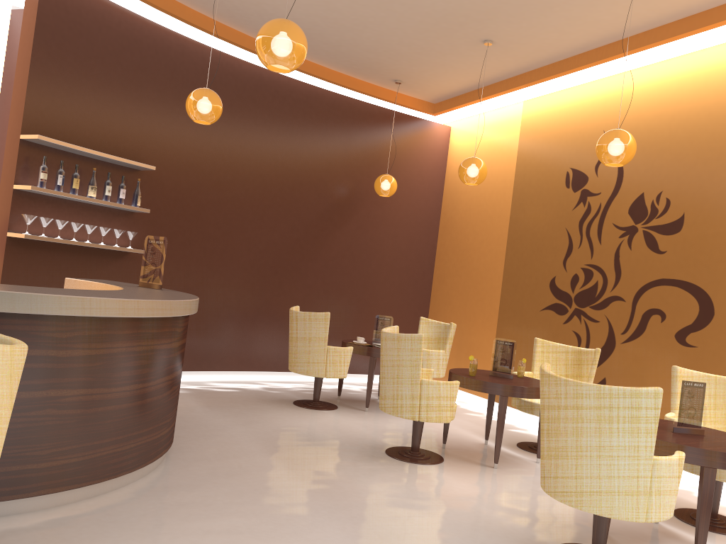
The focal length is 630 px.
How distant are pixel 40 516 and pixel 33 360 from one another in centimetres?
78

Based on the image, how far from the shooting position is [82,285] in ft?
16.2

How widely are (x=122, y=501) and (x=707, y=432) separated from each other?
3.50 meters

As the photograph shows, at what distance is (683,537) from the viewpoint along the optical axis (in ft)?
13.0

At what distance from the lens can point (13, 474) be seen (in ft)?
9.96

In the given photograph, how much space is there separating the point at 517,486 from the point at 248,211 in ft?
14.9

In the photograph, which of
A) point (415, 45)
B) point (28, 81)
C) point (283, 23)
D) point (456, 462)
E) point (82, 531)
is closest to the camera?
point (82, 531)

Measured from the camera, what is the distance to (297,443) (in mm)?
5066

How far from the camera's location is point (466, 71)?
24.5 feet

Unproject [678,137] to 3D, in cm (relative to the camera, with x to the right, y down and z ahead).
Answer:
(297, -127, 592)

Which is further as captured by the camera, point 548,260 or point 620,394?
point 548,260

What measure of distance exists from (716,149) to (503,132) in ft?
9.85

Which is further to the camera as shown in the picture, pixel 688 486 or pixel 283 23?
pixel 688 486

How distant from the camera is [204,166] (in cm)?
718

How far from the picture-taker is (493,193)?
8.22 meters

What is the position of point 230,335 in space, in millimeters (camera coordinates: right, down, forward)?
(-1591, 763, 7563)

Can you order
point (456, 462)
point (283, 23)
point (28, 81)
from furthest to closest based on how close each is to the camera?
point (28, 81) → point (456, 462) → point (283, 23)

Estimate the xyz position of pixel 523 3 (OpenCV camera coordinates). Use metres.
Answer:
(1.44, -2.40, 5.62)

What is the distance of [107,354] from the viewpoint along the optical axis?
133 inches

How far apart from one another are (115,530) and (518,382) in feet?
10.9

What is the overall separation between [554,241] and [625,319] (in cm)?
132

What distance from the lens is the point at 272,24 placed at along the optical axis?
11.4ft

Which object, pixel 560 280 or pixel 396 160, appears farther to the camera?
pixel 396 160
